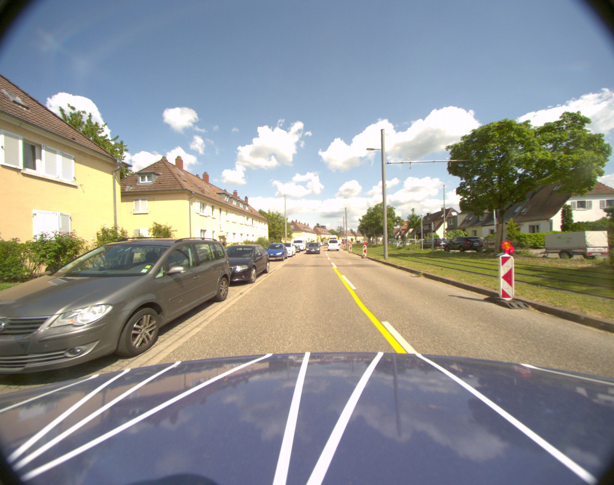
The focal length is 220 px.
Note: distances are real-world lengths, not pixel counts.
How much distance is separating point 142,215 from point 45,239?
14272 mm

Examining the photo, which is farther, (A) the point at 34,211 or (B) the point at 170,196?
(B) the point at 170,196

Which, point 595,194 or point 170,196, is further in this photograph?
point 595,194

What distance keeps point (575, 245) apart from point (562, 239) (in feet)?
2.39

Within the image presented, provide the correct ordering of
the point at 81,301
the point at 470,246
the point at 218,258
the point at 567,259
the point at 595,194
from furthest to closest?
the point at 595,194, the point at 470,246, the point at 567,259, the point at 218,258, the point at 81,301

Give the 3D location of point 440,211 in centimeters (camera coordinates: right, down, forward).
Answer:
(3774, -962, 6177)

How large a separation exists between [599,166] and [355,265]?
15.2 m

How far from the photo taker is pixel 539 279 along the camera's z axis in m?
7.72

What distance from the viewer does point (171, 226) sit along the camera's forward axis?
19.9m

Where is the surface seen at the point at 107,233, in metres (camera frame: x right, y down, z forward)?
(-10.47, -0.58, 11.24)

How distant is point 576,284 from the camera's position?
270 inches

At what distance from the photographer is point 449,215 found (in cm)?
4802

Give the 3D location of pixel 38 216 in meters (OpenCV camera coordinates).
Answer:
(-11.23, -1.19, 8.97)

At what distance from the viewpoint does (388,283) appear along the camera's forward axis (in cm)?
811

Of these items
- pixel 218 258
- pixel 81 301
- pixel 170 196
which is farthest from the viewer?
pixel 170 196

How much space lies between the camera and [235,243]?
2832 centimetres

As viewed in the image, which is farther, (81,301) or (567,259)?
(567,259)

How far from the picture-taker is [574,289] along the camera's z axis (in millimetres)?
6303

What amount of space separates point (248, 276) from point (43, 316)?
5.33 meters

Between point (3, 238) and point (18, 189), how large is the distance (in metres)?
1.98

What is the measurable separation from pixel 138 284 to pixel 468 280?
361 inches

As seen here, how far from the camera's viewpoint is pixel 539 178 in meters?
17.8

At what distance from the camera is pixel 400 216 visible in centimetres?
5050
